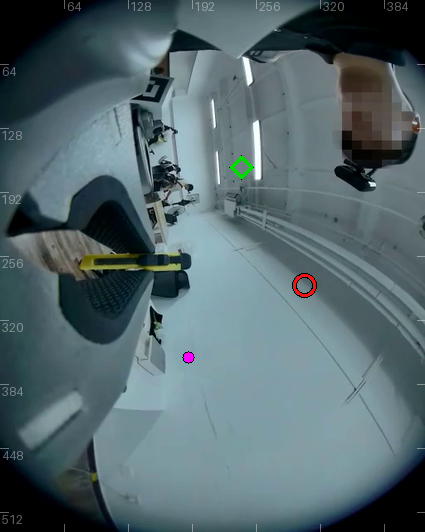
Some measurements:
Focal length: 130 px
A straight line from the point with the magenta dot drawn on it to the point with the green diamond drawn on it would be 540cm long.
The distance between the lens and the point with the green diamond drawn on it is 390cm.
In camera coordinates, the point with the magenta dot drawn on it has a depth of 90cm.
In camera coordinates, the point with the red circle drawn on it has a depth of 148cm.
